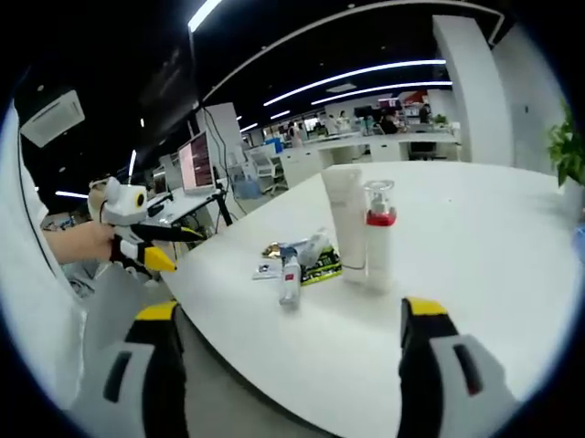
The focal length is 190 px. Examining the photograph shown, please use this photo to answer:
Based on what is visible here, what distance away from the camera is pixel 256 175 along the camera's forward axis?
3.678 meters

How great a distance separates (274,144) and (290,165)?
0.898 m

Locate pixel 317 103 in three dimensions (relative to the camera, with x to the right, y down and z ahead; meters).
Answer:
(0.793, -3.424, 4.938)

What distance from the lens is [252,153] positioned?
3648mm

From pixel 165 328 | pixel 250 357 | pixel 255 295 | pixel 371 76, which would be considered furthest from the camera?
pixel 371 76

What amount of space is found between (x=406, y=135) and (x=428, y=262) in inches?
117.76

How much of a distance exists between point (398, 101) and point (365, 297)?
5126 mm

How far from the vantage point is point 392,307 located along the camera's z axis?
224mm

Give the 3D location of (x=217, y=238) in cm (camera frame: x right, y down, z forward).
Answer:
(-25.4, 7.0, 62.2)

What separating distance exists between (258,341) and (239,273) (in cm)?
19.5

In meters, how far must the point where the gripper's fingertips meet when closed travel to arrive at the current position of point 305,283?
0.208

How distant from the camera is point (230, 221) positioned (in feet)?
2.983

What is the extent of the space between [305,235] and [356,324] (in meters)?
0.290

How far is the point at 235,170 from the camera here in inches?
158.70

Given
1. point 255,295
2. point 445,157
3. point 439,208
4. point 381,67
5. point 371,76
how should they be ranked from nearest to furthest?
point 255,295
point 439,208
point 445,157
point 381,67
point 371,76

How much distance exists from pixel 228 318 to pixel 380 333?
0.246 meters

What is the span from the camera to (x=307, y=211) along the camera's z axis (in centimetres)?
63.1

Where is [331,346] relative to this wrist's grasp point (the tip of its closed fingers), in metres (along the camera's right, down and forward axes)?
(0.040, 0.109, 0.074)

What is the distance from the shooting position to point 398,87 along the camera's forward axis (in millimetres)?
3860

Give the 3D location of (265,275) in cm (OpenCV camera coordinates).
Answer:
(-5.2, 11.7, 37.8)

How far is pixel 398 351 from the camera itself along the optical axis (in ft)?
0.526

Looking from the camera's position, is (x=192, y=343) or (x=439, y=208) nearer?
(x=192, y=343)

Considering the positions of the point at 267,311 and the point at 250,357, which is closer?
the point at 250,357

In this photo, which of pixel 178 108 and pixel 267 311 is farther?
pixel 178 108

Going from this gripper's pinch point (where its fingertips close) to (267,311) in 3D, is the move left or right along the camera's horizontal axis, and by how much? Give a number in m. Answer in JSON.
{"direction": "left", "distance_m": 0.050}

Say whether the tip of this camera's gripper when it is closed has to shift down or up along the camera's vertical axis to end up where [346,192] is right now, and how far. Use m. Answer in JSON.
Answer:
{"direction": "up", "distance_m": 0.088}

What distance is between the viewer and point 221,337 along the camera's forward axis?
9.78 inches
